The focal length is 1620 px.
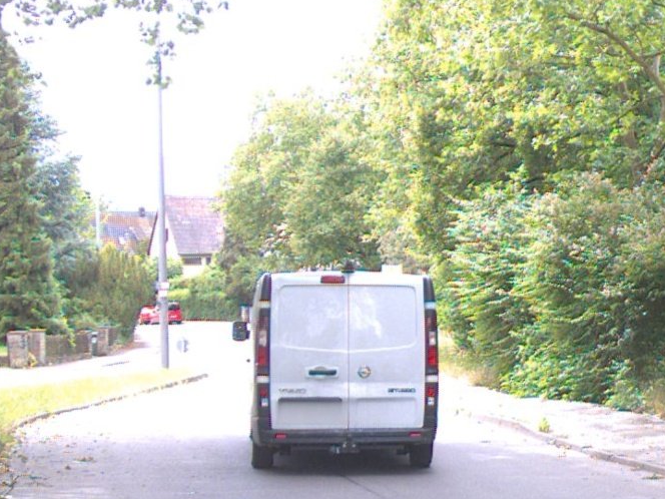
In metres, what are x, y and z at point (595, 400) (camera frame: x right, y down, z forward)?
(4.15, 2.29, 25.43)

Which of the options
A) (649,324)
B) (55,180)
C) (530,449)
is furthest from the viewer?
(55,180)

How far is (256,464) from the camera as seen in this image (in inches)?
677

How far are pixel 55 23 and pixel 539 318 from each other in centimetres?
1255

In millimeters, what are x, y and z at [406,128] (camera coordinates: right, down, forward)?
(1878, -2911, 41224)

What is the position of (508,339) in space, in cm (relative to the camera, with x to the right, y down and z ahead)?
(343, 168, 3163)

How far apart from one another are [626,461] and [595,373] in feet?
28.8

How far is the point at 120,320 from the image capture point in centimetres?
8203

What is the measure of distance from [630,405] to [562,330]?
14.6 ft

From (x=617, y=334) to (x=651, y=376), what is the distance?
88 cm

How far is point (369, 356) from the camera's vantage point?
51.4 ft

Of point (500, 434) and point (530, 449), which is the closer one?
point (530, 449)

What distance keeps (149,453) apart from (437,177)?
18.3 metres

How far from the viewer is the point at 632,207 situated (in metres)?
26.1

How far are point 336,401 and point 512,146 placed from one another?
21.9 m

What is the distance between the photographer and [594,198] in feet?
89.7

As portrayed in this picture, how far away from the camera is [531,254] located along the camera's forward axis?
27.1 metres

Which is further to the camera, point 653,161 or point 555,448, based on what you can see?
point 653,161

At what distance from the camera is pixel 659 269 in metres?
24.1

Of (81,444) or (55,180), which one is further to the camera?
(55,180)

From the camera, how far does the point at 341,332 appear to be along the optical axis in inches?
617

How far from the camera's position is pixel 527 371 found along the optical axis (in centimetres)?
3016

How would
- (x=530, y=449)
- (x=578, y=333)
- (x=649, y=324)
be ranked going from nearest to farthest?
1. (x=530, y=449)
2. (x=649, y=324)
3. (x=578, y=333)
